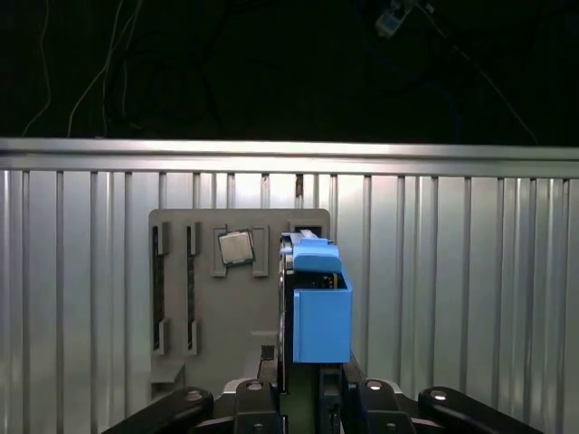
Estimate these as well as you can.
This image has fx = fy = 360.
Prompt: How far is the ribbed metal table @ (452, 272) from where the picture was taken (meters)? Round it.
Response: I'd estimate 0.42 m.

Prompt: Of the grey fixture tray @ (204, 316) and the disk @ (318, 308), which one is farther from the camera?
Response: the grey fixture tray

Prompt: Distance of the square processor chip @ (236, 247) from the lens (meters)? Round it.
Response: Somewhere near 0.40 m.

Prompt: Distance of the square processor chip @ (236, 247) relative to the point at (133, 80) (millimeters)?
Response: 1038 mm

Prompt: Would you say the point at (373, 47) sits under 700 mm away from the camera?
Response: nope

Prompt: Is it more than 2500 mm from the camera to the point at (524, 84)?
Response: nope

